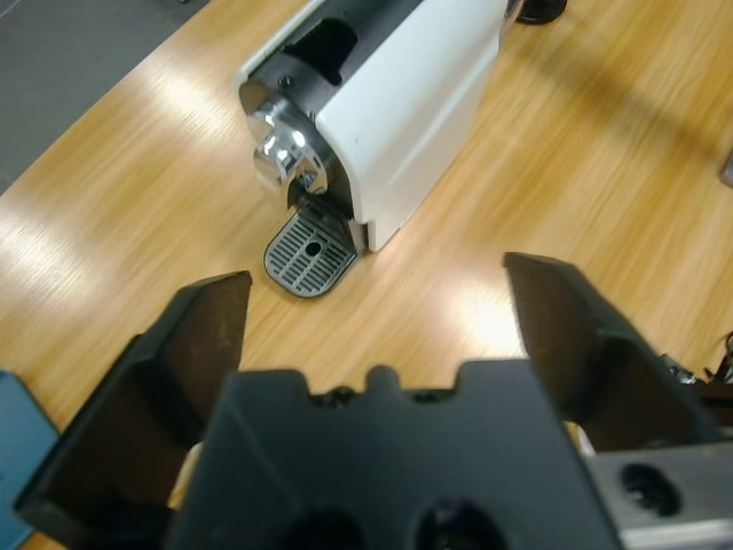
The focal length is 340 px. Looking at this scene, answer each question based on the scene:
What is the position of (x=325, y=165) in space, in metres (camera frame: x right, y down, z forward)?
(-0.031, -0.085, 0.219)

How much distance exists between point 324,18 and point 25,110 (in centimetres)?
184.6

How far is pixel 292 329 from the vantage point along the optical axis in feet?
1.228

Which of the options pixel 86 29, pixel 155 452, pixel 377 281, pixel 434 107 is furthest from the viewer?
pixel 86 29

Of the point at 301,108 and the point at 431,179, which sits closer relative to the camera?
the point at 301,108

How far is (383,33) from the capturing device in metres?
0.201

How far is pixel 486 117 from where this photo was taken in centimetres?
43.4

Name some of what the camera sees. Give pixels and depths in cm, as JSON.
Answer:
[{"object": "white coffee machine", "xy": [384, 109], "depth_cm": 21.0}]

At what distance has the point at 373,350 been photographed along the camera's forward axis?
0.370 meters

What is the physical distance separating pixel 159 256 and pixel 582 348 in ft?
1.417

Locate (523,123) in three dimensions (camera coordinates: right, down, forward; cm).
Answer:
(19.1, -22.2, 43.2)

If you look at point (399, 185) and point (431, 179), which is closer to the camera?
point (399, 185)

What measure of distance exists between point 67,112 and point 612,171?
5.992 feet

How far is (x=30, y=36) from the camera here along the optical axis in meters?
1.381

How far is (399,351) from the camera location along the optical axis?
37.0 centimetres

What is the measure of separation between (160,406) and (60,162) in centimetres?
51.4

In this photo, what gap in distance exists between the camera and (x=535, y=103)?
1.441 feet

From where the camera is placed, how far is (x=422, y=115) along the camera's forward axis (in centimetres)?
24.2
